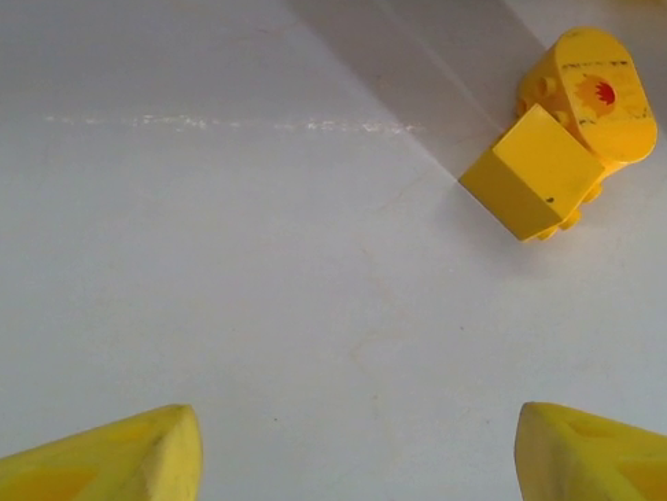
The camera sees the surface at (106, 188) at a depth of 7.8 inches.
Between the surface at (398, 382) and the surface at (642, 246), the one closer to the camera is the surface at (398, 382).
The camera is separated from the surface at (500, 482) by 7.8 inches.
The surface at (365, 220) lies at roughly 8.5 inches from the camera.
